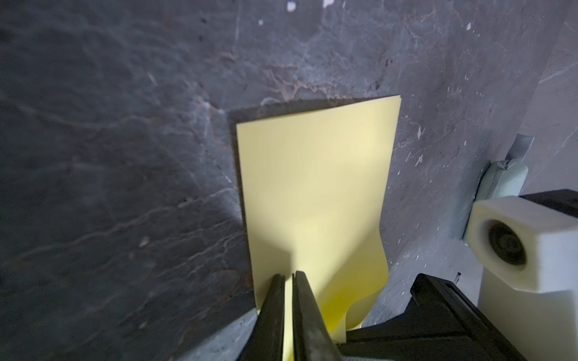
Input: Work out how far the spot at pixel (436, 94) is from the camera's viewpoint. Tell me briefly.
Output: The spot at pixel (436, 94) sits 14.0 centimetres from the camera.
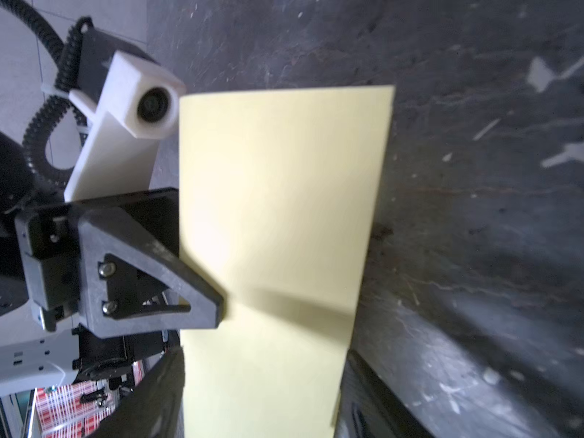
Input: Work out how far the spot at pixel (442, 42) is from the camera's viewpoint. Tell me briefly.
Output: The spot at pixel (442, 42) sits 10.0 centimetres from the camera.
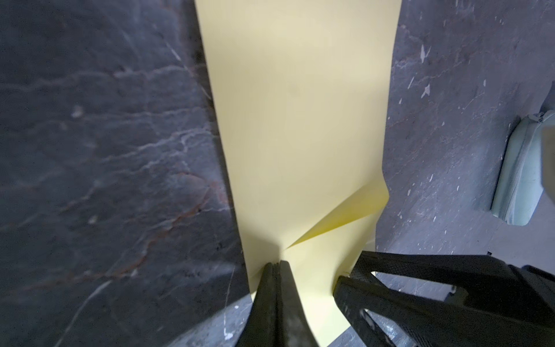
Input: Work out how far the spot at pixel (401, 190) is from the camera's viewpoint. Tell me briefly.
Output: The spot at pixel (401, 190) sits 14.8 centimetres from the camera.
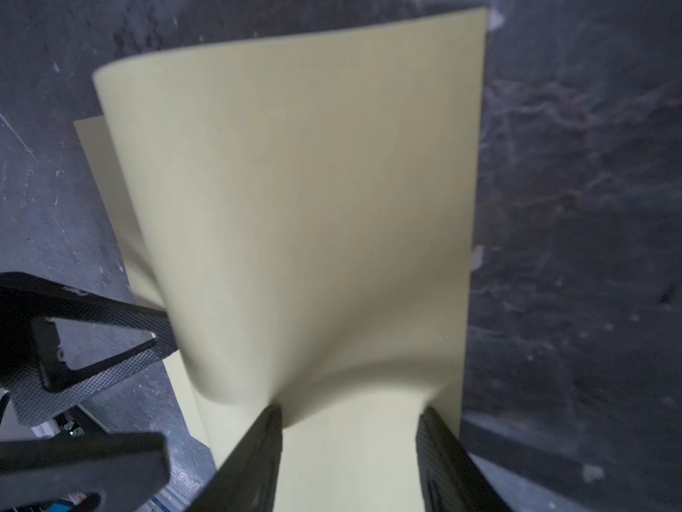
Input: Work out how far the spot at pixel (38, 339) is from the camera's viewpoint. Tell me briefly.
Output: The spot at pixel (38, 339) sits 13.2 centimetres from the camera.
